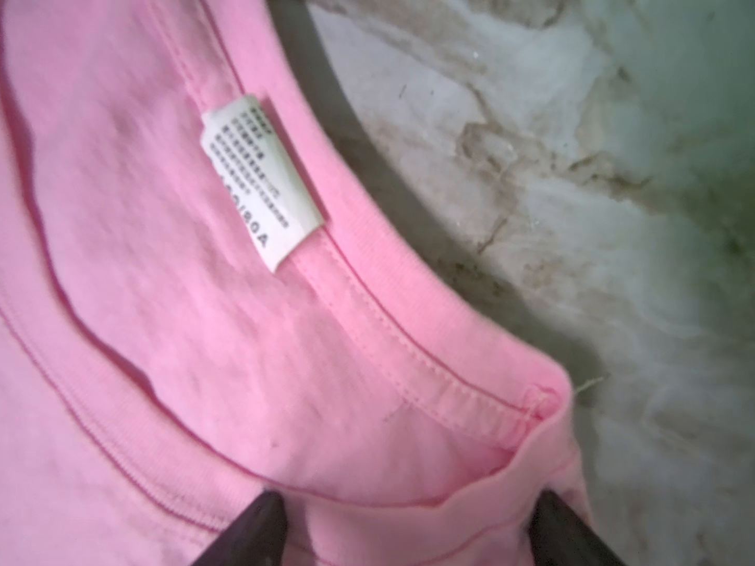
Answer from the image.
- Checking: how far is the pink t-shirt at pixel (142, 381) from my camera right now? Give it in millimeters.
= 91
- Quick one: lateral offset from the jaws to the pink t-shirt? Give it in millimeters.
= left: 70
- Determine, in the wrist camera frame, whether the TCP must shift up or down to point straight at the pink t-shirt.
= up
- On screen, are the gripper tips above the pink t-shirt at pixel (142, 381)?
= no
